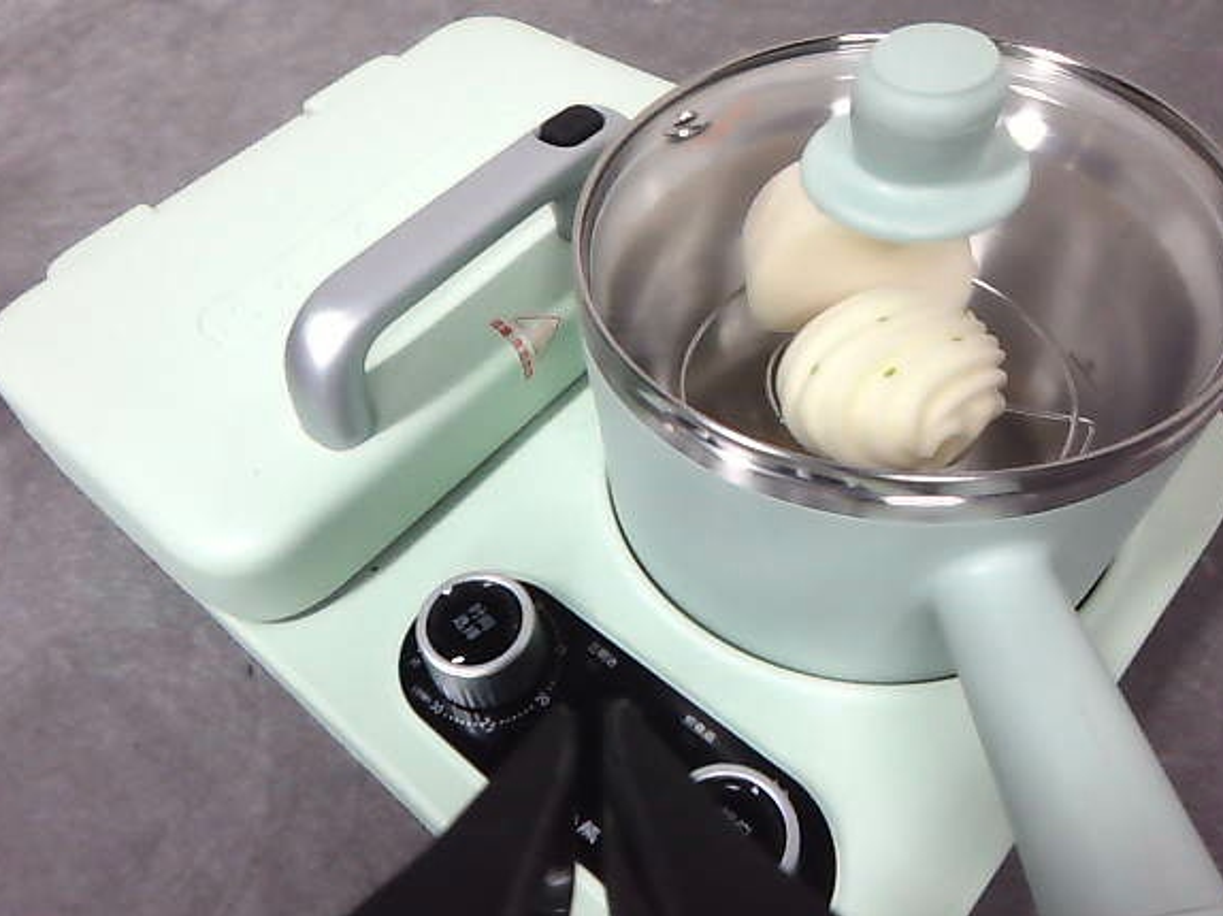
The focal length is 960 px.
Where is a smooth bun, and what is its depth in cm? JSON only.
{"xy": [808, 254], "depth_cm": 26.8}
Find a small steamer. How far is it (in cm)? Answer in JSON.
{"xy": [889, 491], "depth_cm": 19.3}
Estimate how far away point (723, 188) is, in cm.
27.9
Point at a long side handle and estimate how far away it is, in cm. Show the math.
Position in the image: (1070, 770)
Edges: (1006, 809), (1145, 739)
Size in pixels = sqrt((1145 - 1006)^2 + (809 - 739)^2) = 156 px
Actual size: about 2.8 cm
Distance = focal length * actual size / size in pixels = 960 * 2.8 / 156 = 17.2 cm
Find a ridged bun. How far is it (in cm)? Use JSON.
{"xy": [889, 382], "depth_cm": 23.9}
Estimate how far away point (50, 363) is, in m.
0.32
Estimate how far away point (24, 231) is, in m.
0.51
